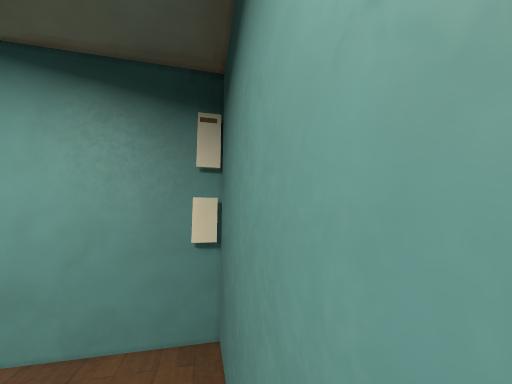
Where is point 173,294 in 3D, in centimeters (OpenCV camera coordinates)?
(-74.8, 92.9, 200.3)

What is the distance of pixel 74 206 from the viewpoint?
1.922m

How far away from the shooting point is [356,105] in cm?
27.7

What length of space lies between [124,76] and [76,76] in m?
0.407

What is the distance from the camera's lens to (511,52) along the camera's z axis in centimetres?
13.7

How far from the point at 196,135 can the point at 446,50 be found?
226.8cm

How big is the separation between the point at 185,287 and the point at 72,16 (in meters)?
2.423

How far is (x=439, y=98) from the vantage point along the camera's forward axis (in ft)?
0.585

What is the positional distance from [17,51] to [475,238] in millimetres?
3217

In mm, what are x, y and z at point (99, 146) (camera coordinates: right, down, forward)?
(-1441, -419, 2036)

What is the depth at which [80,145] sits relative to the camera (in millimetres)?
2000

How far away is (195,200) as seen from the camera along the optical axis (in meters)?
2.088

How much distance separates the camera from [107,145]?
6.734 feet

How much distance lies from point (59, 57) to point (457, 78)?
2987 mm

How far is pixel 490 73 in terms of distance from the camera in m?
0.147

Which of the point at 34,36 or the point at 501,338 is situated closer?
the point at 501,338

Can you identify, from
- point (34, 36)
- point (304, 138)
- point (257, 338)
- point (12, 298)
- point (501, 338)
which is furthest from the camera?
point (34, 36)

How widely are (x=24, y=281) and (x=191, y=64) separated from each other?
2.408 meters

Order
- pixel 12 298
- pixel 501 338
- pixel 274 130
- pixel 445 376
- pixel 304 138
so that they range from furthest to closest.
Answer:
1. pixel 12 298
2. pixel 274 130
3. pixel 304 138
4. pixel 445 376
5. pixel 501 338

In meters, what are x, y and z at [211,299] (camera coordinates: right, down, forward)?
(-0.417, 1.007, 2.071)

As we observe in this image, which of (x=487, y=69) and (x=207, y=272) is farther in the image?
(x=207, y=272)

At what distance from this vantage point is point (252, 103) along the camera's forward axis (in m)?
0.900

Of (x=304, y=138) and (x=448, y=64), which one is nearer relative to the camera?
(x=448, y=64)
